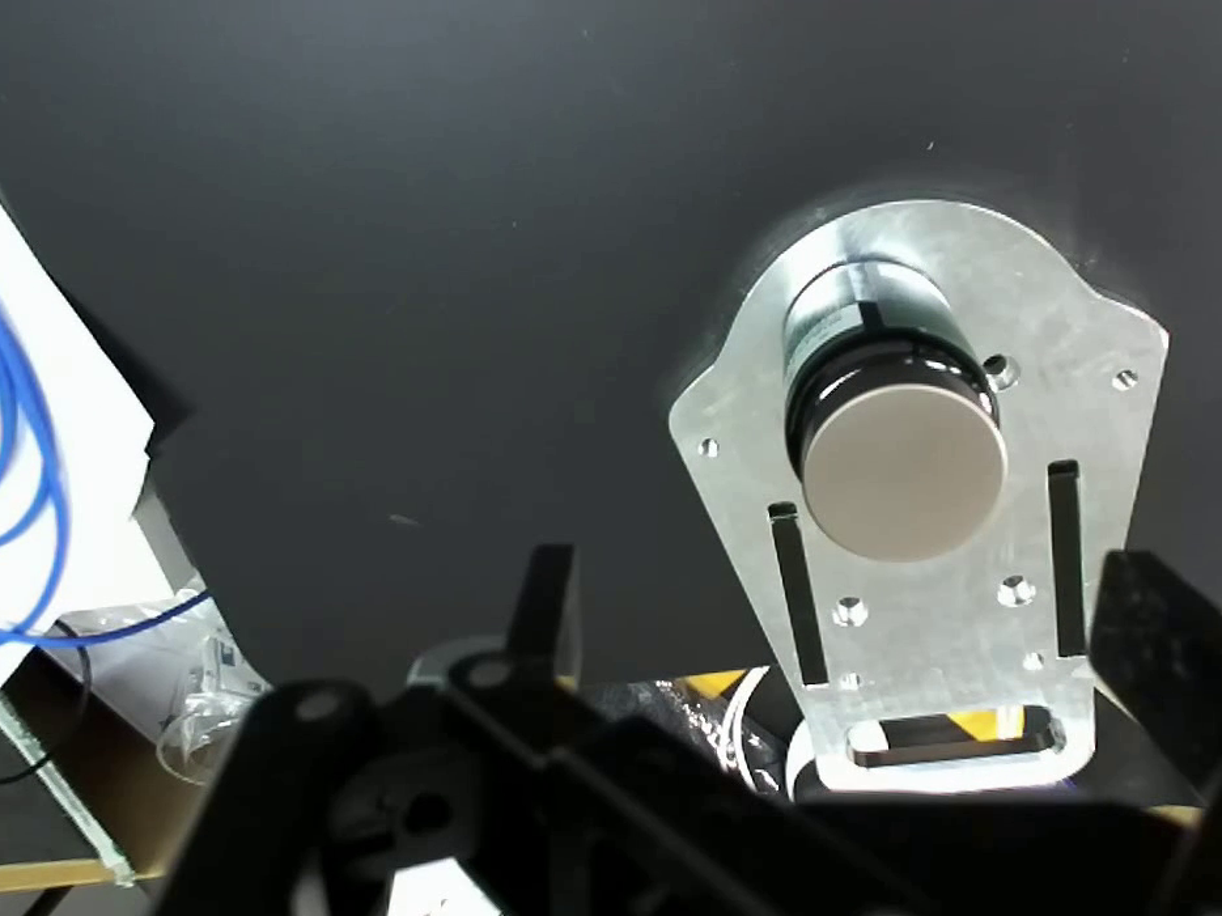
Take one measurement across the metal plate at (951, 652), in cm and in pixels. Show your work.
Actual span ≈ 18.5 cm
Opposite edges: (682, 455), (1124, 538)
Span in pixels = √((1124 − 682)² + (538 − 455)²) = 450 px
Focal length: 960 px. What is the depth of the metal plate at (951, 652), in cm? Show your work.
Distance from the camera = focal length × actual span / span in pixels = 960 × 18.5 / 450 = 39.5 cm
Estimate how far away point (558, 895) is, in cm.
9.8
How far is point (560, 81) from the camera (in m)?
0.354
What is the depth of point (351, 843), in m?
0.102
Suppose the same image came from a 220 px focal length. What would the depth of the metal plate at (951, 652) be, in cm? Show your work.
Distance from the camera = focal length × actual span / span in pixels = 220 × 18.5 / 450 = 9.0 cm
